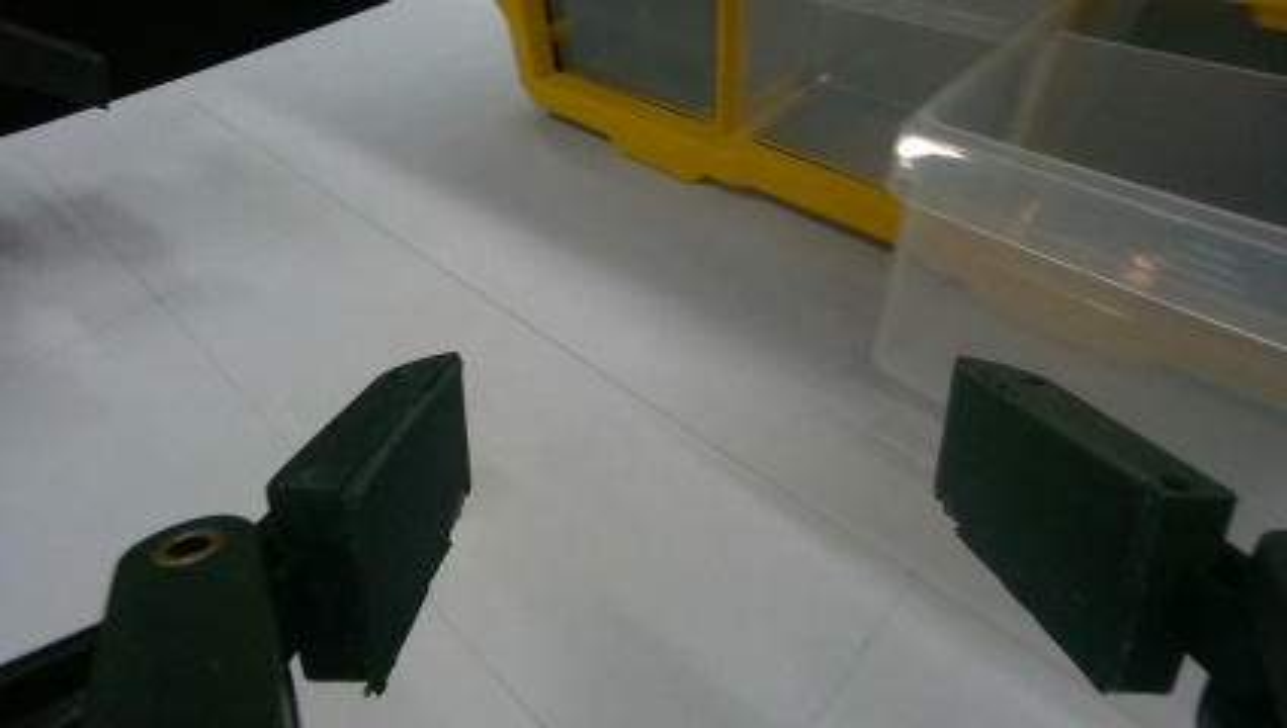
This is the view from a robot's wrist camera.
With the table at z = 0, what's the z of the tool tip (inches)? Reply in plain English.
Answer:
I'd estimate 4 in.
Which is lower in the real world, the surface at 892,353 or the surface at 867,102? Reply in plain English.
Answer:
The surface at 892,353 is lower.
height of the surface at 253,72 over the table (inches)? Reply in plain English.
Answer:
It's 0 in up.
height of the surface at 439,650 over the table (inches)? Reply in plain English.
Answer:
Its height is 0 in.
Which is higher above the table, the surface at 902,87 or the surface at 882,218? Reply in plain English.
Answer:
It's the surface at 902,87.
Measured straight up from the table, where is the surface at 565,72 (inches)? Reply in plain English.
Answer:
It's 1 in up.
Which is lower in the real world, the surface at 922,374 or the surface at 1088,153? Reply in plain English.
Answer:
It's the surface at 922,374.
